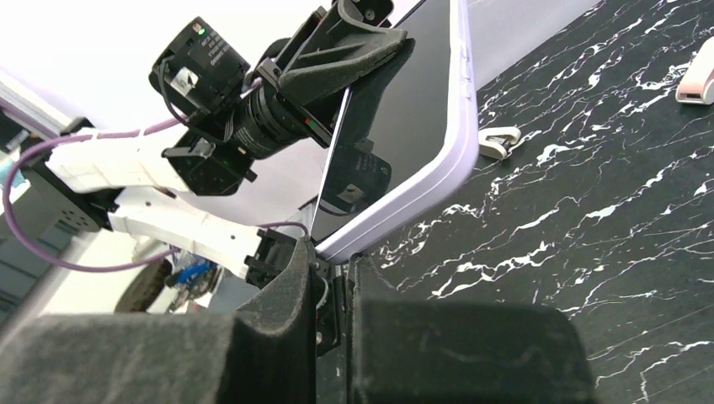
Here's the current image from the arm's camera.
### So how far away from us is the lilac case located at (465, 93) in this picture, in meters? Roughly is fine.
Roughly 0.11 meters from the viewpoint.

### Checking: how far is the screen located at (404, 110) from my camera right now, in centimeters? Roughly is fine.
Roughly 13 centimeters from the viewpoint.

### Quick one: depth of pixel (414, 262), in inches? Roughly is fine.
Estimated at 20 inches.

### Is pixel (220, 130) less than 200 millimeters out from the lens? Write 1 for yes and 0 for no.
0

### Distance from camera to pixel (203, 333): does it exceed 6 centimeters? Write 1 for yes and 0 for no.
0

